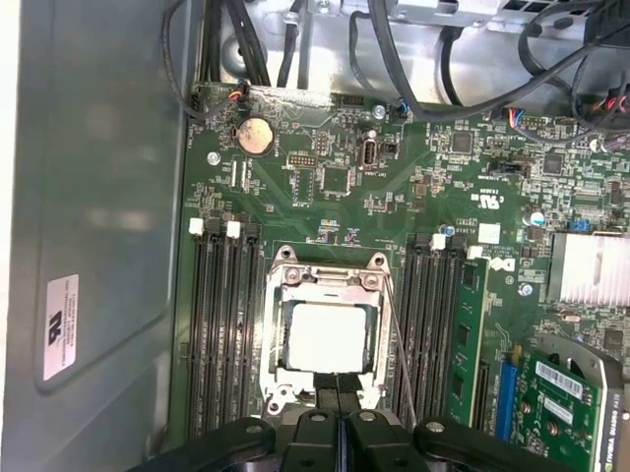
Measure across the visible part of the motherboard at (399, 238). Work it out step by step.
Real span ≈ 18.4 cm
Edges: (399, 109), (399, 415)
Span in pixels = 415 − 109 = 306 px
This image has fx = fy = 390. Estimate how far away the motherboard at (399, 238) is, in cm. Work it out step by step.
Depth = focal length × real span ÷ span in pixels = 390 × 18.4 ÷ 306 = 23.5 cm
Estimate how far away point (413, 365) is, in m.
0.24
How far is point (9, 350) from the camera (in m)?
0.09
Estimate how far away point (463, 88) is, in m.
0.25
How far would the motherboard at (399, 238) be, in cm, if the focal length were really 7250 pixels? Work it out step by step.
Depth = focal length × real span ÷ span in pixels = 7250 × 18.4 ÷ 306 = 435.9 cm
